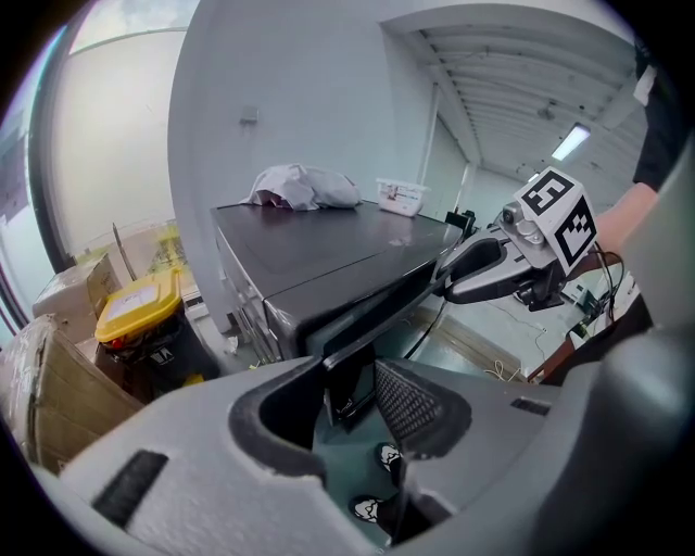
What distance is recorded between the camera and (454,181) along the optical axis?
3197 mm

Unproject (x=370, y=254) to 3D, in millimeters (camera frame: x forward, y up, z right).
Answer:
(158, 21, 25)

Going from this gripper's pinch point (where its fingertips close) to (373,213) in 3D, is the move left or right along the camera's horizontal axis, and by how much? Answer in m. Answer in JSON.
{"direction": "right", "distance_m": 0.064}

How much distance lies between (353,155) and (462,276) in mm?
1231

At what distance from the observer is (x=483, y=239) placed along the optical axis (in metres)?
0.176

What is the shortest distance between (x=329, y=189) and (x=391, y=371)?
0.399 m

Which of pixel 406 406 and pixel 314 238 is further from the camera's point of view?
pixel 314 238

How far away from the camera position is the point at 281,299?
11.9 centimetres

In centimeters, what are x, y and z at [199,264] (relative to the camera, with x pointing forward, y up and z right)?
(68.2, 6.0, -76.1)

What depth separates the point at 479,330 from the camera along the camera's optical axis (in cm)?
136.6

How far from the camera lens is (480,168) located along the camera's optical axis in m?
3.569

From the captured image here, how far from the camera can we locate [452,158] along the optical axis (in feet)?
8.508

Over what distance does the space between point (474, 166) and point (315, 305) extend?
6.240 m

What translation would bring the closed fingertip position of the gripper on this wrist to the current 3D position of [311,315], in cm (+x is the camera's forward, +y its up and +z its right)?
(-1.2, 2.9, -2.9)

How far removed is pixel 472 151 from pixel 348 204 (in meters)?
5.081

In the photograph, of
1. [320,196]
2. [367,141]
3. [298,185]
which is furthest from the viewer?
[367,141]

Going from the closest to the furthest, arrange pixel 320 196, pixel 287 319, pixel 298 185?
pixel 287 319
pixel 298 185
pixel 320 196

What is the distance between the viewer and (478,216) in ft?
12.855

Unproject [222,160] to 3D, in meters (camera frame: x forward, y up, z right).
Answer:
(0.556, 0.540, -0.575)

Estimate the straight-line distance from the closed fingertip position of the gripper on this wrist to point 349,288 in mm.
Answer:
49

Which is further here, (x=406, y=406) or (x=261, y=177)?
(x=261, y=177)

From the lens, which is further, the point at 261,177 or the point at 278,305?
the point at 261,177

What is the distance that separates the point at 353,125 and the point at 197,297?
65.62 inches

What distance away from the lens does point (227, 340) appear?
2.903 feet

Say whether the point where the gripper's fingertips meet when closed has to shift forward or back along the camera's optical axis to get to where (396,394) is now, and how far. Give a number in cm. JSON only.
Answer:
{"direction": "back", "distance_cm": 3.8}

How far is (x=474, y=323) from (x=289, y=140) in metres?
2.242

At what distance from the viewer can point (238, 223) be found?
0.204 metres
